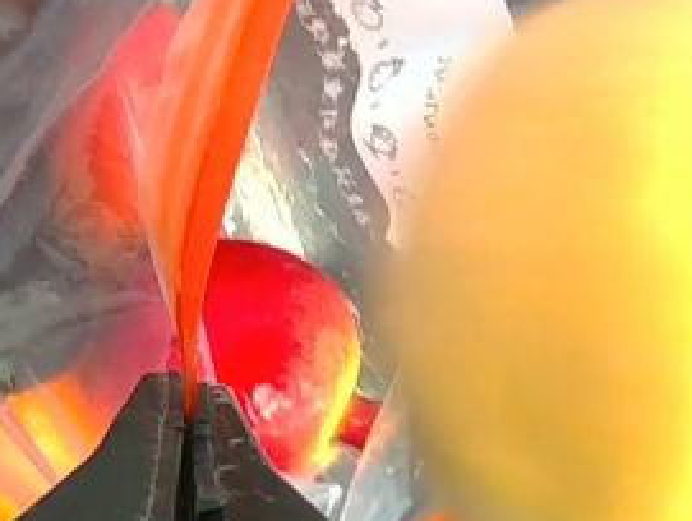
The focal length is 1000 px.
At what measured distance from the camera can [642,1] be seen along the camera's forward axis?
102mm

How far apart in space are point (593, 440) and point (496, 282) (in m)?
0.017

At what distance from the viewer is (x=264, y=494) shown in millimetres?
99

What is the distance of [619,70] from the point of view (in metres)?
0.098

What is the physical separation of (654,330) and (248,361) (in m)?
0.173

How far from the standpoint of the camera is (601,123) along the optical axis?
9.7 centimetres

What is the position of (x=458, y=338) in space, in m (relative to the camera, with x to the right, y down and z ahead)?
(0.011, 0.008, 0.104)

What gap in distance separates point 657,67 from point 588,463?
3.7 centimetres

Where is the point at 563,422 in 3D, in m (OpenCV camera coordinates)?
(0.020, 0.015, 0.096)

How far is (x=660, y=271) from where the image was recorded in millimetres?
92

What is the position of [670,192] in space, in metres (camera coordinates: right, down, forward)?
(0.028, -0.006, 0.093)

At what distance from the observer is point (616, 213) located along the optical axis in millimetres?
94

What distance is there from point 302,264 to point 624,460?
18.6 centimetres

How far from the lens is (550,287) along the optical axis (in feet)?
0.318

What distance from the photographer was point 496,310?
0.330ft

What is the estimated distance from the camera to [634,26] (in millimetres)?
100
